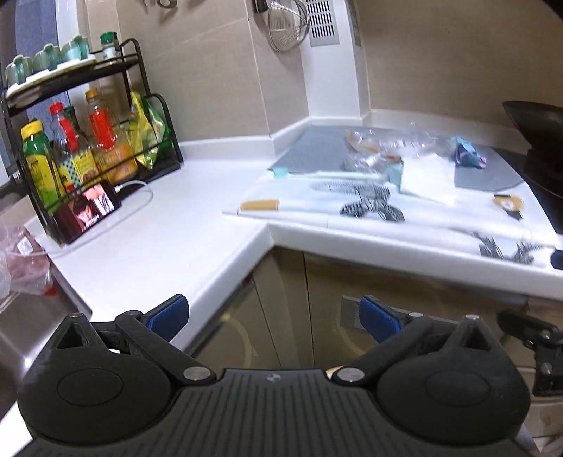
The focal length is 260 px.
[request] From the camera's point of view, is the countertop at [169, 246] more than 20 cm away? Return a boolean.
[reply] True
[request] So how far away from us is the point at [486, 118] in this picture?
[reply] 53.8 cm
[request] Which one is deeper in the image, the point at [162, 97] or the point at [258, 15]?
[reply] The point at [162, 97]
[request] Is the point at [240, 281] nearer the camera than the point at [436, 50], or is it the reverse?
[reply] The point at [240, 281]
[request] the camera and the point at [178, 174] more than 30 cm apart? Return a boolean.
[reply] True
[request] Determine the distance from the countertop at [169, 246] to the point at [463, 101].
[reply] 84.3 cm
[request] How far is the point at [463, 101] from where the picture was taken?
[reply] 55.4 cm
